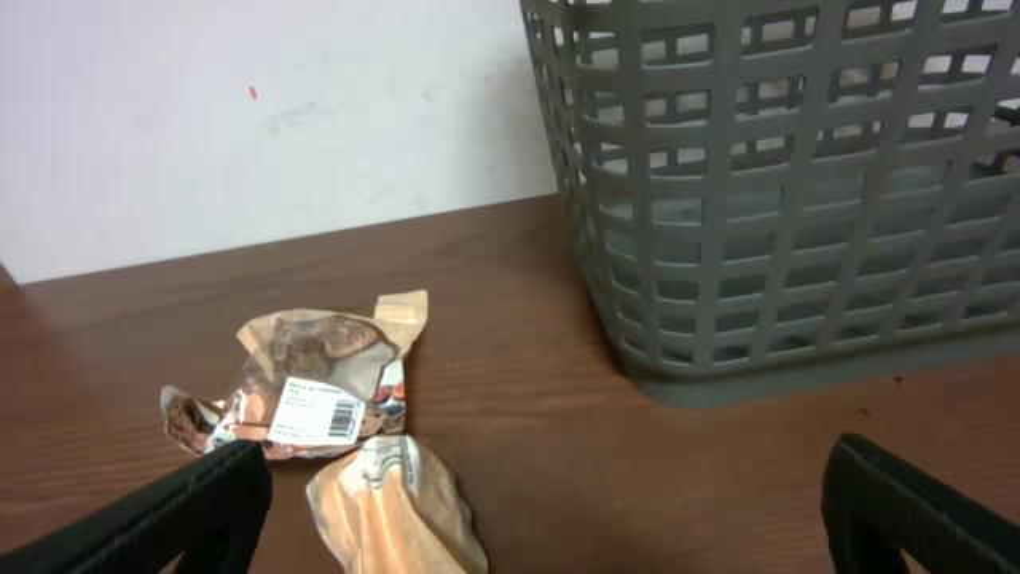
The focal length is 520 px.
Side to side, the width of the barcode label at column 321, row 413 is about 4.8cm.
The distance between the lens and the pale tan packet at column 391, row 512 is 22.0cm.
The depth at the barcode label at column 321, row 413 is 30.3cm.
